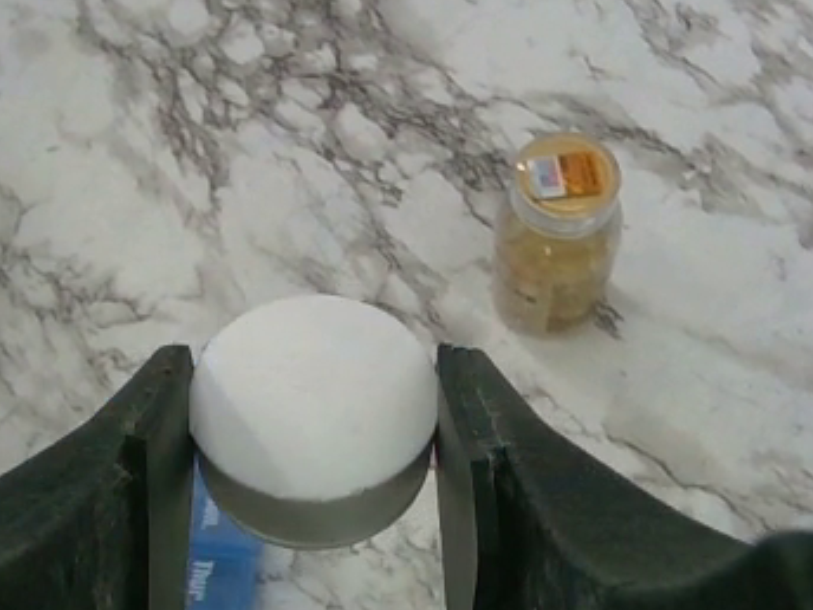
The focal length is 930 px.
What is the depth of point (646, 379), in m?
0.402
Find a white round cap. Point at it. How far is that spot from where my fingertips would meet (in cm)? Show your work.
Where the fingertips would meet: at (320, 364), depth ≈ 14.9 cm
White round cap: at (315, 393), depth ≈ 13.9 cm
Ahead = object depth - fingertip depth = 13.9 - 14.9 = -1.0 cm
Right of the fingertips ≈ 0.0 cm
Down from the fingertips ≈ 0.3 cm
Straight-line distance = √(ahead² + right² + down²) = √((-1.0)² + 0.0² + 0.3²) = 1.0 cm
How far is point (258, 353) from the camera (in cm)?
14.4
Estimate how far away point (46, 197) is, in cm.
47.8
